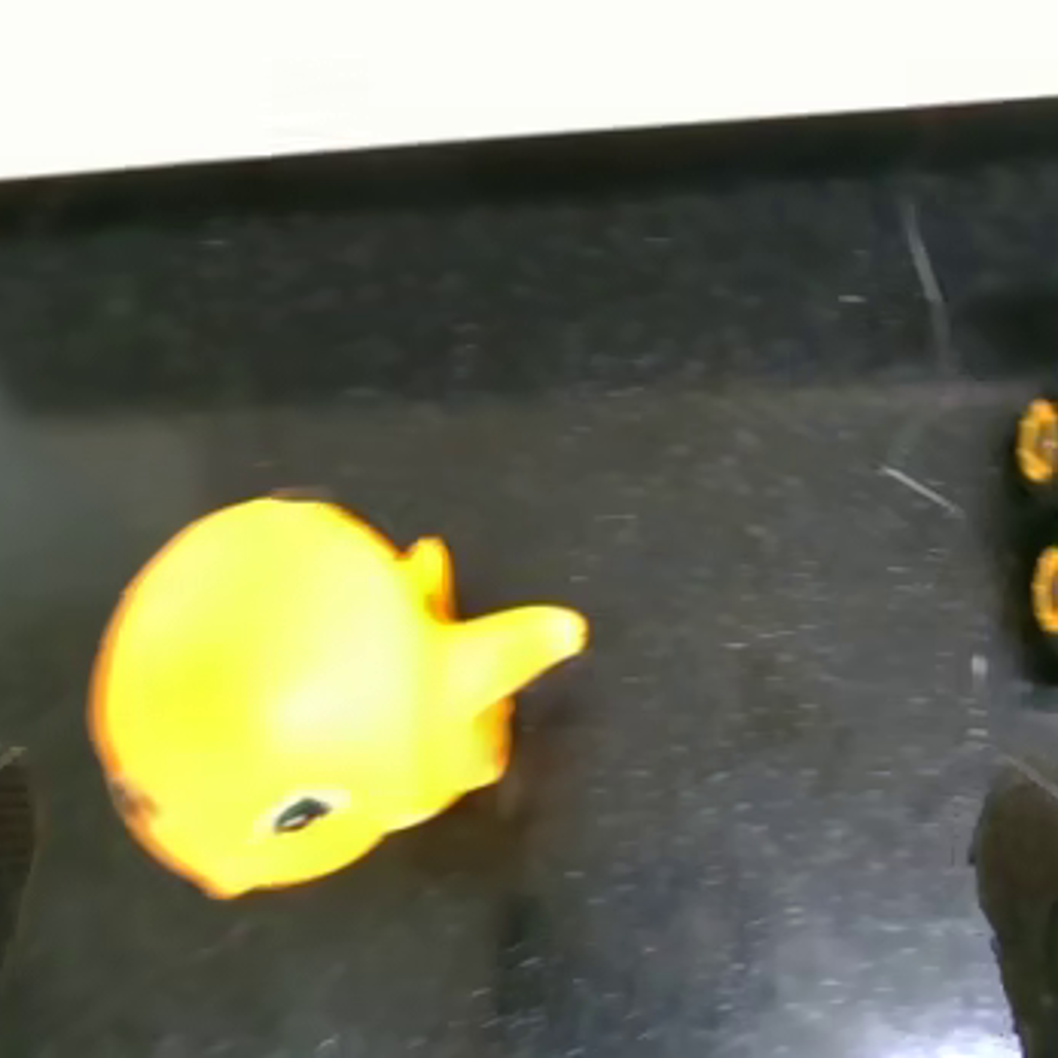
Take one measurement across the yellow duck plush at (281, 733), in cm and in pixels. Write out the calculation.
True size ≈ 7.4 cm
Edge pixels: (190, 877), (396, 553)
Size in the image = √((396 − 190)² + (877 − 553)²) = 384 px
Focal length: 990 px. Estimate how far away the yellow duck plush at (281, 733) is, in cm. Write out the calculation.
Distance = focal length × true size / size in the image = 990 × 7.4 / 384 = 19.1 cm
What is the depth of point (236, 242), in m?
0.37
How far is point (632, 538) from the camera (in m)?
0.30
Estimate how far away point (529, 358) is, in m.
0.33
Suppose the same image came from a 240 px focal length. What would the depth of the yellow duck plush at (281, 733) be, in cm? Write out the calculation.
Distance = focal length × true size / size in the image = 240 × 7.4 / 384 = 4.6 cm
